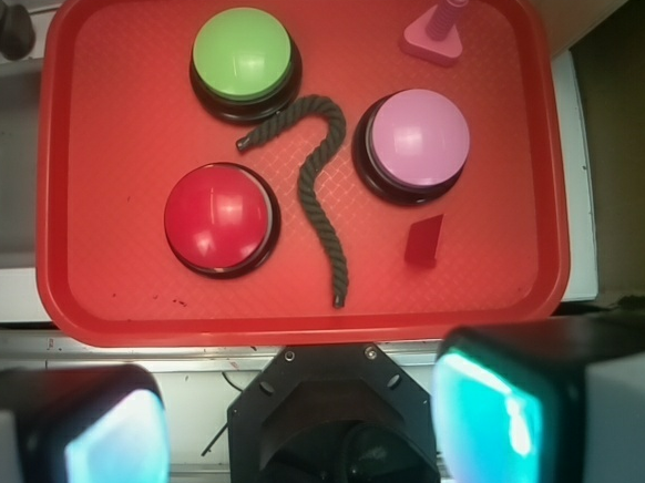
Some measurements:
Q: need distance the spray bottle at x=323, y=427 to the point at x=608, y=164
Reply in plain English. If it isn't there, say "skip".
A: skip
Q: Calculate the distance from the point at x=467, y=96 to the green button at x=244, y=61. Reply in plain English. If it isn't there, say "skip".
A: Just about 18.0 cm.
